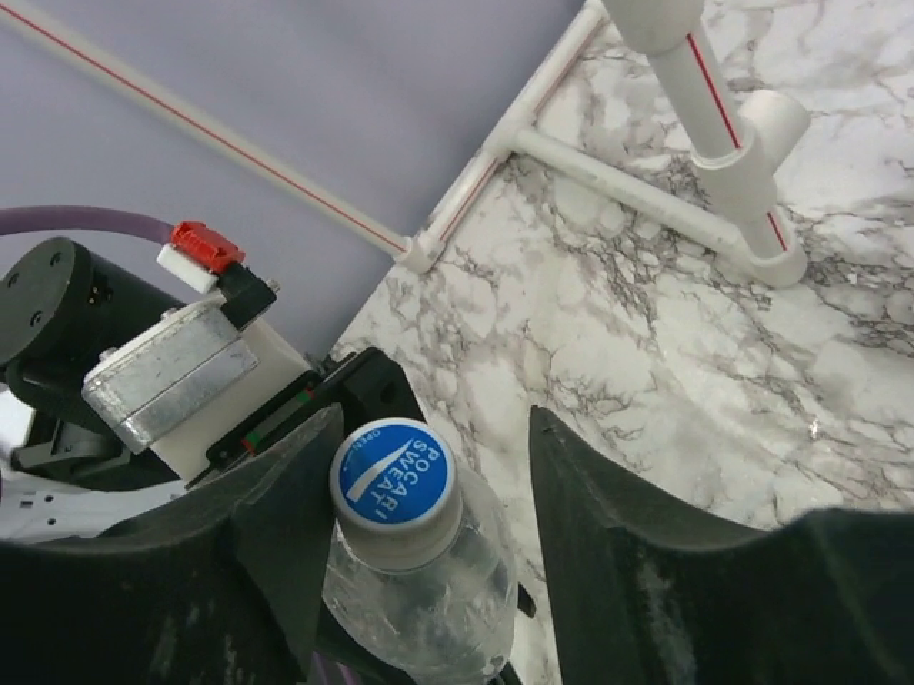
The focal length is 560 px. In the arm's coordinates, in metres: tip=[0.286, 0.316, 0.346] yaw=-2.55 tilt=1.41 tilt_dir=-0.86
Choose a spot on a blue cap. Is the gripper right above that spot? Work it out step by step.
Blue cap: at (393, 475)
Going straight down, the gripper lands at: (755, 554)
Gap right in the picture ≈ 0.003 m
Gap up in the picture ≈ -0.020 m (measured in the arm's xy plane; from this camera angle, the point appears above the landing spot)
Picture right, in the arm's axes = (cos(yaw), sin(yaw)) = (cos(-2.55), sin(-2.55)) = (-0.830, -0.558)
Picture up, in the arm's axes = (-sin(yaw), cos(yaw)) = (0.558, -0.830)
Move = gap right · picture right + gap up · picture up = 0.003 · (-0.830, -0.558) + (-0.020) · (0.558, -0.830) = (-0.014, 0.015) m
Target = tip + move = (0.286, 0.316) + (-0.014, 0.015) = (0.272, 0.331) m
Distance to move = √((-0.014)² + 0.015²) = 0.021 m
Lined up (within 0.02 m)? 0.021 ≥ 0.02, so no
